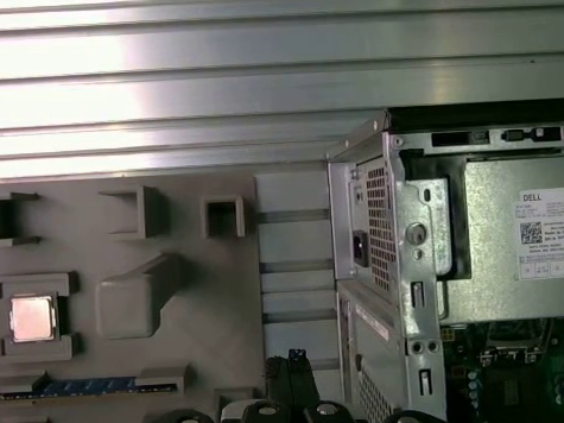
Camera-to-spot at pixel (457, 151) range?
8.5 inches
Report the point-to-point distance between the spot at pixel (447, 235) and the spot at pixel (457, 151).
1.5 inches
quick check: the spot at pixel (342, 55) or the spot at pixel (540, 141) closer to cam?
the spot at pixel (540, 141)
What's the depth to the spot at pixel (46, 352)?
13.7 inches
How far apart, point to point, are the spot at pixel (436, 277) and the spot at pixel (113, 279)?
6.0 inches
